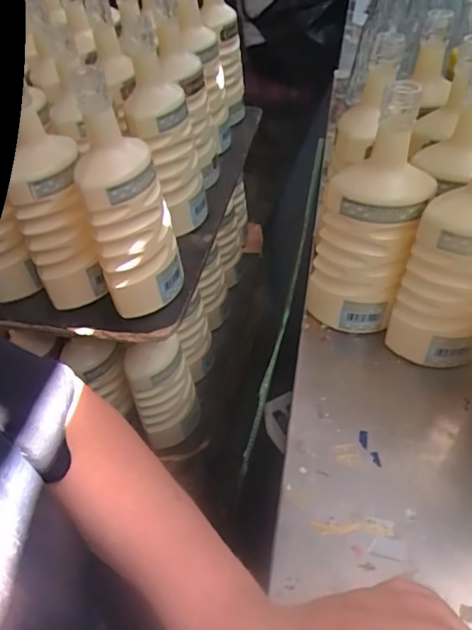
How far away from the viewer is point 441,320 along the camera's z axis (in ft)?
1.57

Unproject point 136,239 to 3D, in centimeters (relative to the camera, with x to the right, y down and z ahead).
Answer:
(-9.9, -7.5, 49.4)

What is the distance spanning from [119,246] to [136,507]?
0.26 metres

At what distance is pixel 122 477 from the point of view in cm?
33.4

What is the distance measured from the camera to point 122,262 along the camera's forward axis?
0.51m

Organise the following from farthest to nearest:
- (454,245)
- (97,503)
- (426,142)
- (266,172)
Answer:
1. (266,172)
2. (426,142)
3. (454,245)
4. (97,503)

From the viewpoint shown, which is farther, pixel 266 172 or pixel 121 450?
pixel 266 172

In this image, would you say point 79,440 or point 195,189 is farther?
point 195,189

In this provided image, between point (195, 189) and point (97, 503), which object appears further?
point (195, 189)

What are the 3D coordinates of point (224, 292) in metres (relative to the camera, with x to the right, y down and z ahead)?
(-0.021, -0.040, 0.898)

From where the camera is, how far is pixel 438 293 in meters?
0.46

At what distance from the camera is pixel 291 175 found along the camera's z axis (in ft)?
4.99

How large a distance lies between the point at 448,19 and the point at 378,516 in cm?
48.0

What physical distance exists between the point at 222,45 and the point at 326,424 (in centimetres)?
55.8

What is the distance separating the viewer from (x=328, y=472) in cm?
44.4

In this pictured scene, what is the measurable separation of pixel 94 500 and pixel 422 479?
0.28 meters

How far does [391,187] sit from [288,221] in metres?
1.14

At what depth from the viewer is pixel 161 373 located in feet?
2.08

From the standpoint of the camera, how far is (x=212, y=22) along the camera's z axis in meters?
0.71

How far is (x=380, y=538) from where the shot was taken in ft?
1.32

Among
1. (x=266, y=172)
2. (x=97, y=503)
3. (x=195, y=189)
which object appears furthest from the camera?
(x=266, y=172)

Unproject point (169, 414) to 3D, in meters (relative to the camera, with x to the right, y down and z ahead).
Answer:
(-0.090, 0.135, 0.681)

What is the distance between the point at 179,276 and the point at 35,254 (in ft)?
0.51
